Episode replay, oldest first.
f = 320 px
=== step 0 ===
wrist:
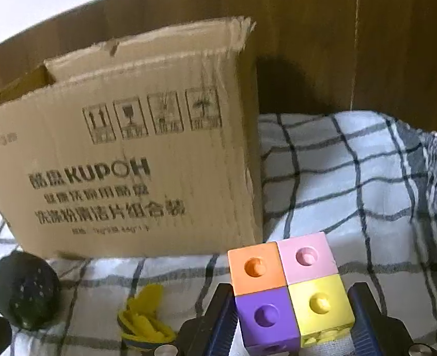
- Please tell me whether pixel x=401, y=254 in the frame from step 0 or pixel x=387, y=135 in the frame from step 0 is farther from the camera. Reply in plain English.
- Pixel x=387, y=135 in the frame from step 0, by depth.
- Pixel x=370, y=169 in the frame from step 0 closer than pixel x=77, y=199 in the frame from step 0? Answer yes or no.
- No.
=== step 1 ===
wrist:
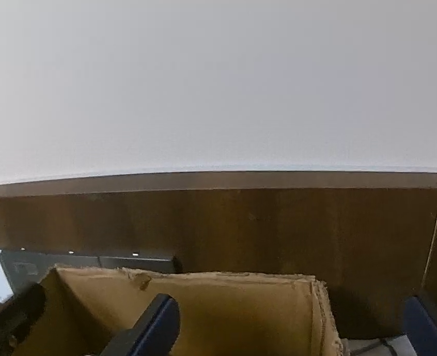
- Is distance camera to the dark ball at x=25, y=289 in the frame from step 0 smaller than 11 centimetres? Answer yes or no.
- No.
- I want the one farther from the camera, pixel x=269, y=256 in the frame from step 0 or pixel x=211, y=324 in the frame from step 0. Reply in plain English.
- Pixel x=269, y=256 in the frame from step 0 is farther.
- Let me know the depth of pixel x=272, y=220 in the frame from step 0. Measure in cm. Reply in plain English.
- Pixel x=272, y=220 in the frame from step 0 sits about 25.0 centimetres away.
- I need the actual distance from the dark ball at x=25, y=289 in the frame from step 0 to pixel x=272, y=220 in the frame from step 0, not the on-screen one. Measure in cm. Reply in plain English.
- About 20.2 centimetres.
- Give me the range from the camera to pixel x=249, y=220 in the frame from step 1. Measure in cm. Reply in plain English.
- Maybe 26.5 centimetres.
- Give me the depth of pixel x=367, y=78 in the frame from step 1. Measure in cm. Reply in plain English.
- About 25.0 centimetres.
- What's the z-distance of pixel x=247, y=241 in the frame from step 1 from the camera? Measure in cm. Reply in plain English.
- Approximately 27.1 centimetres.
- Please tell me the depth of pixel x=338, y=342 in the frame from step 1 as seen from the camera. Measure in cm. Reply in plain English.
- About 14.5 centimetres from the camera.
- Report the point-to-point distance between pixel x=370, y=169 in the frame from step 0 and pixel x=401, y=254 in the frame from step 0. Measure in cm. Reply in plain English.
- About 10.3 centimetres, straight-line.
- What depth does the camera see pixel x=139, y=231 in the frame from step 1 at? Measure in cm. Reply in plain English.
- 28.8 centimetres from the camera.
